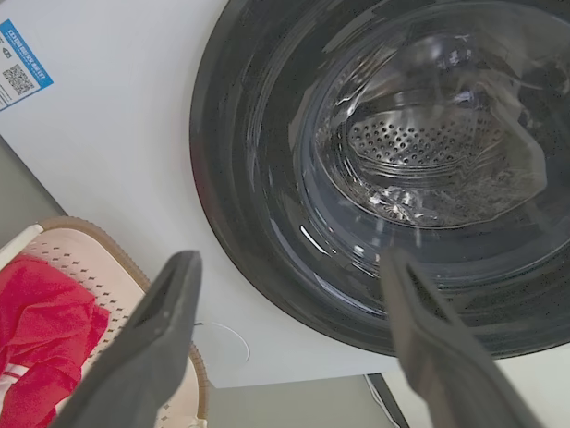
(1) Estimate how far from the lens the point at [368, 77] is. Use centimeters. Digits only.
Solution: 46.4
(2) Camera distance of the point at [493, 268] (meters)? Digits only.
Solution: 0.548
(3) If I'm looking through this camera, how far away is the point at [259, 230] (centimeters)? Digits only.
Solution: 54.3
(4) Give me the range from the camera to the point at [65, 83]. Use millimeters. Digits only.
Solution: 492
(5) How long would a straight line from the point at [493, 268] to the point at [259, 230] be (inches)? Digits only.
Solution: 11.5
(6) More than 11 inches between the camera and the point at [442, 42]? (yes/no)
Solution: yes
